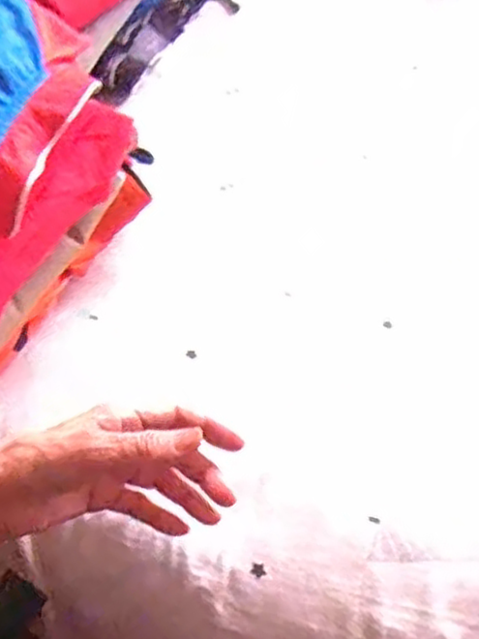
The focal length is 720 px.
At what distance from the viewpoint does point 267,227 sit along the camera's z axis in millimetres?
686

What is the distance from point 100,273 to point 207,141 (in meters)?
0.21

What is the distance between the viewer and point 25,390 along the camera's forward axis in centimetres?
55.0

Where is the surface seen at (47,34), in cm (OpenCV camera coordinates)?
(-14.3, -21.2, 52.8)

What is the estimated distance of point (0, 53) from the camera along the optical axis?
1.606 feet

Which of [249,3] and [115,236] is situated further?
[249,3]

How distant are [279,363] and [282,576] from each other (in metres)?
0.18

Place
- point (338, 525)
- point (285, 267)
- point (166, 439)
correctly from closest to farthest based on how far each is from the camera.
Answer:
point (166, 439)
point (338, 525)
point (285, 267)

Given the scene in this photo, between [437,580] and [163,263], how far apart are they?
335mm

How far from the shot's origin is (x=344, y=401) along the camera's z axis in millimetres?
575

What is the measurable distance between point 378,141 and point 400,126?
32mm

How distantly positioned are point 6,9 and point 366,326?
37.7cm

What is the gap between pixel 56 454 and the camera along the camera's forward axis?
386mm

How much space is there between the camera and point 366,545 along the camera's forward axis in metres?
0.50

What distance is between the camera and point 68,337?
59.2 centimetres

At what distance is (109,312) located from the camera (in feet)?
2.00

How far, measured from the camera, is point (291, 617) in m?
0.48

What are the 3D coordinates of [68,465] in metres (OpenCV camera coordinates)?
(-0.094, 0.080, 0.385)

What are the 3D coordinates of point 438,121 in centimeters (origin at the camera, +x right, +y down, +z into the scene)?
(21.0, -21.0, 77.7)

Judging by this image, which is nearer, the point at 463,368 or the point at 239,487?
the point at 239,487

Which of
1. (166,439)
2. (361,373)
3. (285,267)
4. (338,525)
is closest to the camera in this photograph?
(166,439)

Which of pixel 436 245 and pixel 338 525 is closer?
pixel 338 525

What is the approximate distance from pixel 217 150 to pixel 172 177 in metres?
0.08
